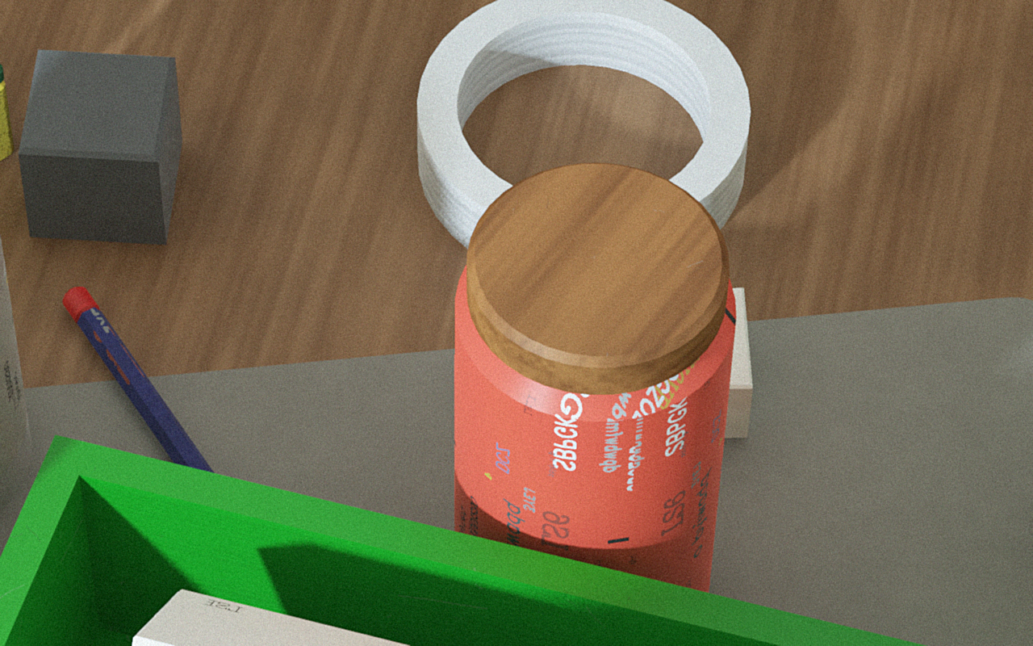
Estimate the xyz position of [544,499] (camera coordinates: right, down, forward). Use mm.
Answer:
(7, 45, 934)

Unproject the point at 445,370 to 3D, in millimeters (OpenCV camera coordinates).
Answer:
(-20, 14, 1071)

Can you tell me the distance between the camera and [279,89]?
1137mm

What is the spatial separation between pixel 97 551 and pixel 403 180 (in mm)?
187

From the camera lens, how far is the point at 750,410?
3.489ft

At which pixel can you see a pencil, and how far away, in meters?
(132,379), 1.057 meters

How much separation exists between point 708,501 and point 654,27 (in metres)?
0.209

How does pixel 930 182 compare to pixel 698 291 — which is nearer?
pixel 698 291

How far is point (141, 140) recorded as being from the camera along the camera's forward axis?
1.070m

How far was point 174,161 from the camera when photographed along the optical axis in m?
1.105

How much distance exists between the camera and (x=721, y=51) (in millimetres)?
1117

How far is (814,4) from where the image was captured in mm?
1162

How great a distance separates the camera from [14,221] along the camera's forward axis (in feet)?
3.619

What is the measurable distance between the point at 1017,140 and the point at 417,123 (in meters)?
0.184

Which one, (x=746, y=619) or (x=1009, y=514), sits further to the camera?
(x=1009, y=514)

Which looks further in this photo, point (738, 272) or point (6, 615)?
point (738, 272)

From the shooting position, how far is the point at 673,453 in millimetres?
925

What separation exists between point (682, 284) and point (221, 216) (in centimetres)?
23.9
